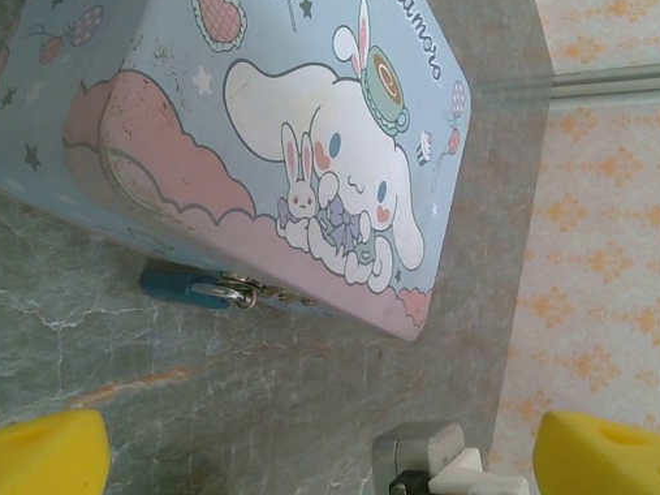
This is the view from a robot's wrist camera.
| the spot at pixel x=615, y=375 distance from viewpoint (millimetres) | 650 |
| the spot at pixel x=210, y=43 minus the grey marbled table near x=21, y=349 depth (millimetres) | -42 |
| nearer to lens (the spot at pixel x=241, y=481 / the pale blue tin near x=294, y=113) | pale blue tin near x=294, y=113 |
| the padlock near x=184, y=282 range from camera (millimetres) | 180 |
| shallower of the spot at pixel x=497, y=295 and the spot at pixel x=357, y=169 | spot at pixel x=357, y=169 |
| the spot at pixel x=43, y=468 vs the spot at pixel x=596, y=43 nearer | spot at pixel x=43, y=468 |
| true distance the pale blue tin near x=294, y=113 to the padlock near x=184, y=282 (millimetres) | 75 |
